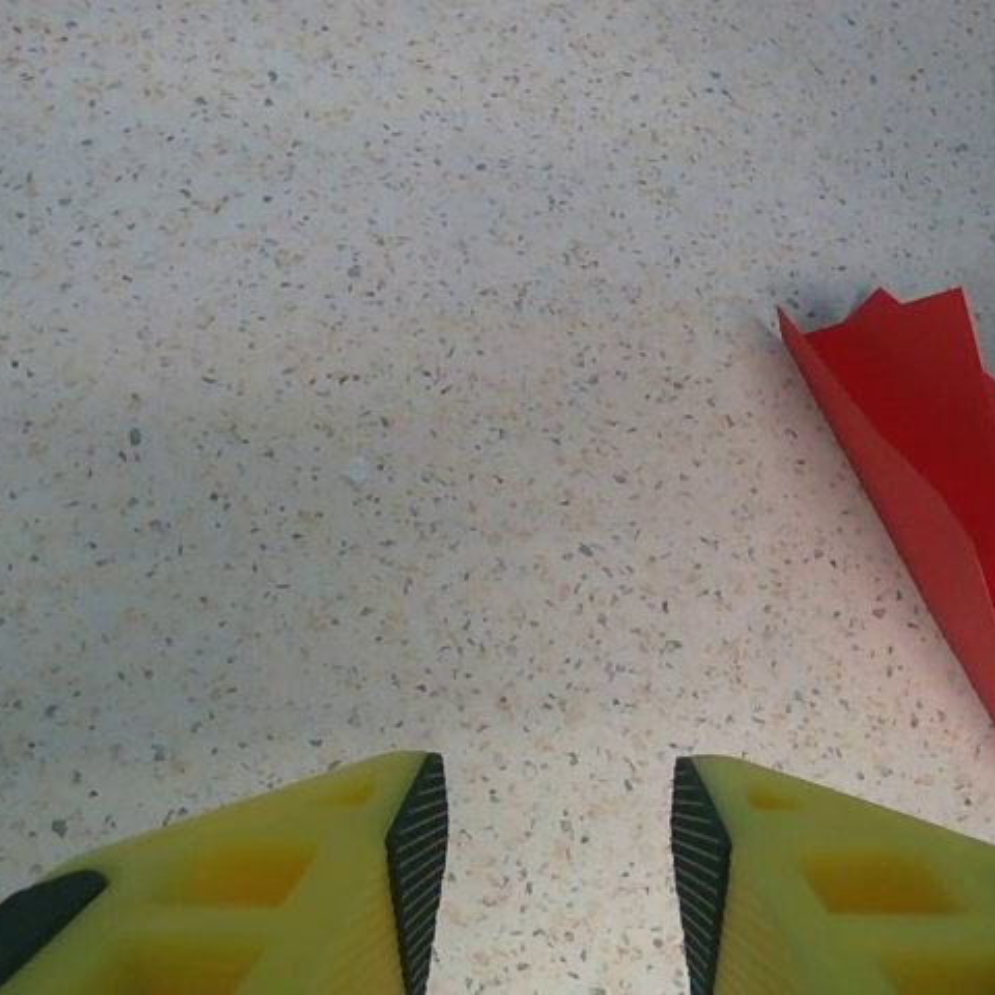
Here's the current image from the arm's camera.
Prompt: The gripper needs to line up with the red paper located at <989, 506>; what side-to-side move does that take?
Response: 5.1 in right, more or less.

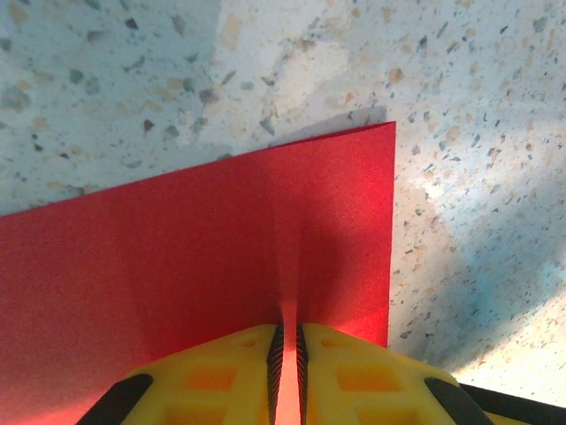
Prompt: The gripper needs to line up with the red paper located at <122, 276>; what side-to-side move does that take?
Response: 1.3 in left, more or less.

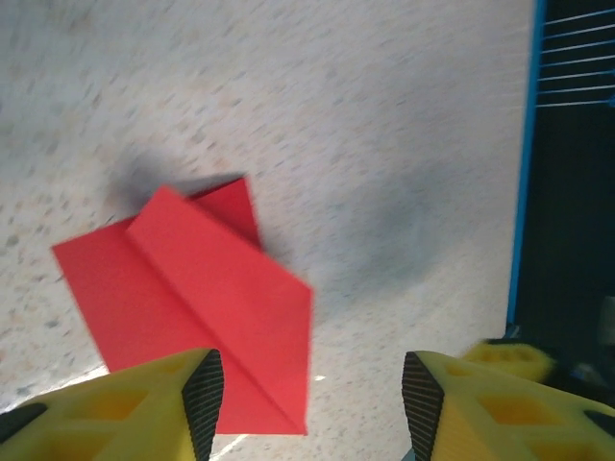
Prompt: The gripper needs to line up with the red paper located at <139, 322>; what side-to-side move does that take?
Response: 3.1 in left, more or less.

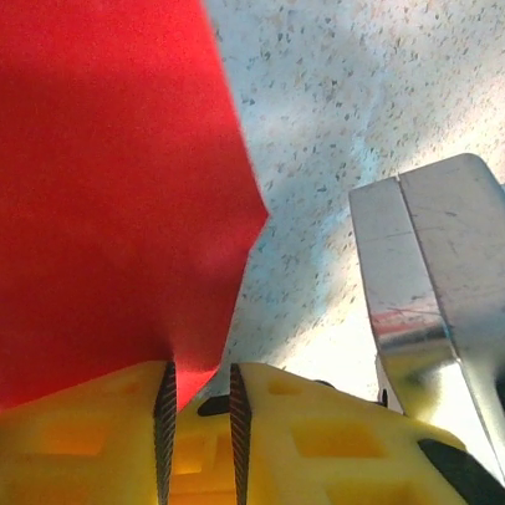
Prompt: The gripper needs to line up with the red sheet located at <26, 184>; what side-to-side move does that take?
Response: 1.0 in left, more or less.

